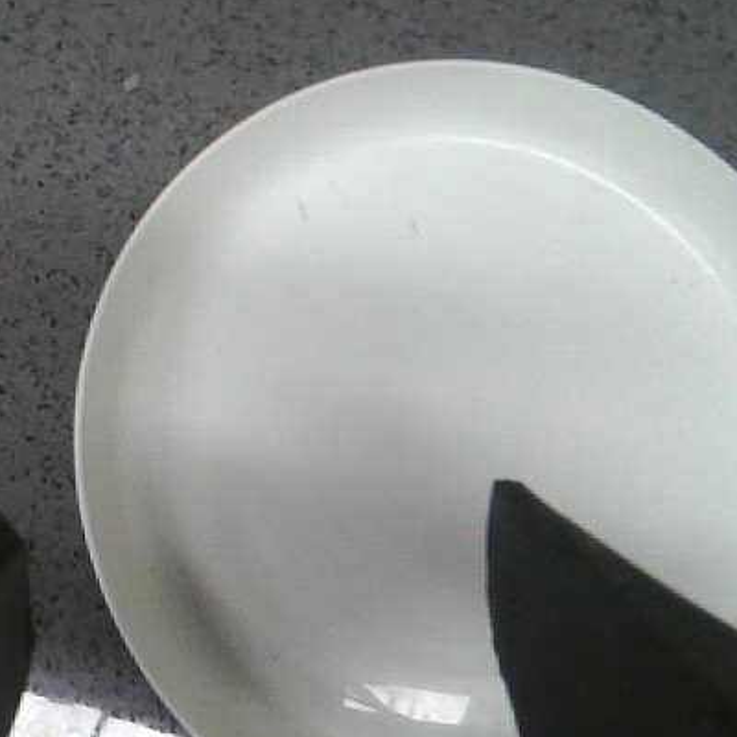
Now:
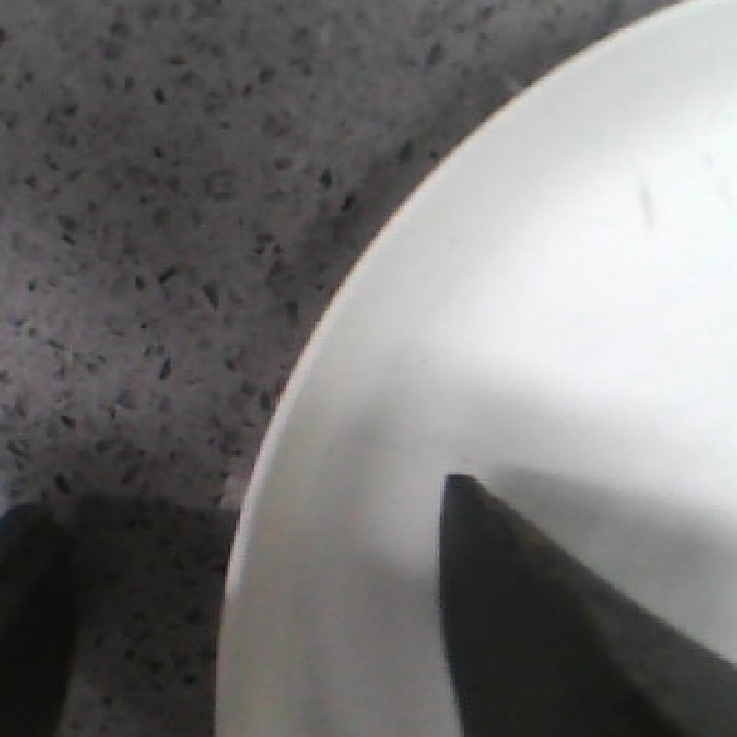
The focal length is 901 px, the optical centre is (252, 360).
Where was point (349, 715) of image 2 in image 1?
[167, 500]
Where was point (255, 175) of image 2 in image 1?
[94, 218]
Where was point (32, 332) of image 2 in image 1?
out of view
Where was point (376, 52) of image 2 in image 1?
[153, 151]
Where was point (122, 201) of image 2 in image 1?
[24, 239]
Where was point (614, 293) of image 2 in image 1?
[289, 255]
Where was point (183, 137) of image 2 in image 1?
[55, 203]
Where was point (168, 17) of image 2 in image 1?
[43, 147]
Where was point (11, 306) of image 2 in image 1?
out of view
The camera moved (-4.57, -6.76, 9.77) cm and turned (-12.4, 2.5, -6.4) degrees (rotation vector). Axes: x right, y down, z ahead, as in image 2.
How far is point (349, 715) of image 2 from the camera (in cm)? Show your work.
In image 1: (167, 500)
Lens distortion: small
Without the rotation = (167, 500) rotated by (12.4, -2.5, 6.4) degrees = (124, 292)
Disparity in y = 292 - 715 = -423 px
Pixels from centre = 292 - 360 = -68 px
Depth = (focal length * move down - pixels from centre * move ahead) / disparity = (901 * (-6.76) - (-68) * 9.77) / (-423) = (-6090.76 - (-664.36)) / (-423) = -5426.4 / (-423) = 12.8 cm
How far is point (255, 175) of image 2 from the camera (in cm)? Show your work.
In image 1: (94, 218)
Lens distortion: small
Without the rotation = (94, 218) rotated by (12.4, -2.5, 6.4) degrees = (71, -15)
Disparity in y = -15 - 175 = -190 px
Pixels from centre = -15 - 360 = -375 px
Depth = (focal length * move down - pixels from centre * move ahead) / disparity = (901 * (-6.76) - (-375) * 9.77) / (-190) = (-6090.76 - (-3663.75)) / (-190) = -2427.01 / (-190) = 12.8 cm
